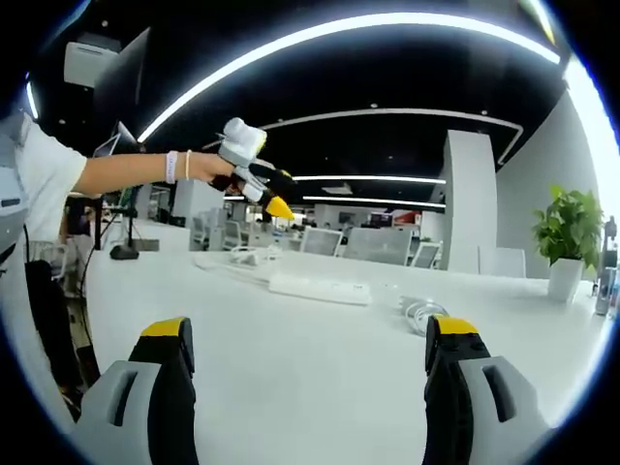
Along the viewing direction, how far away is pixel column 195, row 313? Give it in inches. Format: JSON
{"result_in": 9.6}
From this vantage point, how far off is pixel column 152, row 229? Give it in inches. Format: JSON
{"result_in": 66.7}
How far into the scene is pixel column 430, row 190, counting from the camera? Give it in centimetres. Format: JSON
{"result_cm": 447.5}
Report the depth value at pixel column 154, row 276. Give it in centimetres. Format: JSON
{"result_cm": 34.7}
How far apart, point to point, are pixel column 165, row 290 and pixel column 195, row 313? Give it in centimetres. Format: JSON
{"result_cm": 11.1}
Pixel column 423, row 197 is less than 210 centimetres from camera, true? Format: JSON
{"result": false}
